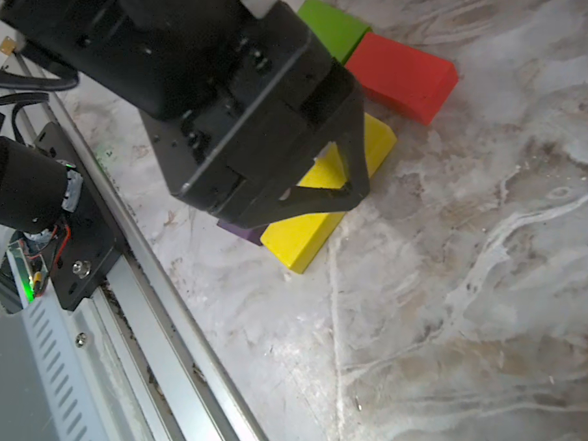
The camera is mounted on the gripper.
Measured from the camera, the closer of the green block at pixel x=338, y=28 and the red block at pixel x=408, y=77 is the red block.
The red block at pixel x=408, y=77 measures 1.3 inches across.
